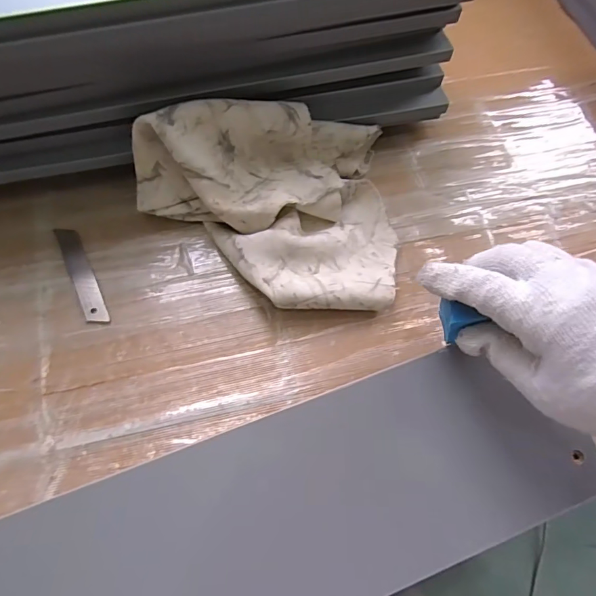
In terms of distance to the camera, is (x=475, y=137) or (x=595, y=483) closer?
(x=595, y=483)

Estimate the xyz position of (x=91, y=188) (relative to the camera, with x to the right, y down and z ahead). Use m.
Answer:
(-0.184, -0.097, 0.370)

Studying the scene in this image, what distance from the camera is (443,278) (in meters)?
0.247

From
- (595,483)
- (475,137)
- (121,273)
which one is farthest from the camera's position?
(475,137)

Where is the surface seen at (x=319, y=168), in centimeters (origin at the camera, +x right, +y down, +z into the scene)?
(1.9, -11.2, 36.3)

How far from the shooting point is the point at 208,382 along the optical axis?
0.316 meters

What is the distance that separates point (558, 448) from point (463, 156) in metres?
0.275

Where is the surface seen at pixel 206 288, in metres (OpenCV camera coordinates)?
(-0.076, -0.008, 0.344)

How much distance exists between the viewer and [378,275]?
339 millimetres

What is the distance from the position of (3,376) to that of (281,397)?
208 mm

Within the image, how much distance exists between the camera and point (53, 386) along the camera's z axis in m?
0.309

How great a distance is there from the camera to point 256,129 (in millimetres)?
339

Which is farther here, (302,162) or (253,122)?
(302,162)

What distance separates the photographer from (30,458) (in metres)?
0.291

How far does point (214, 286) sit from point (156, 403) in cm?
10.2

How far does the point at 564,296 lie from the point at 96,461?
12.16 inches

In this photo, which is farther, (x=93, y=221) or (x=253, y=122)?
(x=93, y=221)

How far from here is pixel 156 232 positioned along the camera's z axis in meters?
0.367

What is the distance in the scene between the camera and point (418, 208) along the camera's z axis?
382 millimetres

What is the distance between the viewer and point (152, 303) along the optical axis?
1.105ft

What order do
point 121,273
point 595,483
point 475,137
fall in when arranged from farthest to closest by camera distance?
point 475,137
point 121,273
point 595,483

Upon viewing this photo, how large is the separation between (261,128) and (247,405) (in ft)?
0.721

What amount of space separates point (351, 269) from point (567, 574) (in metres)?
1.028
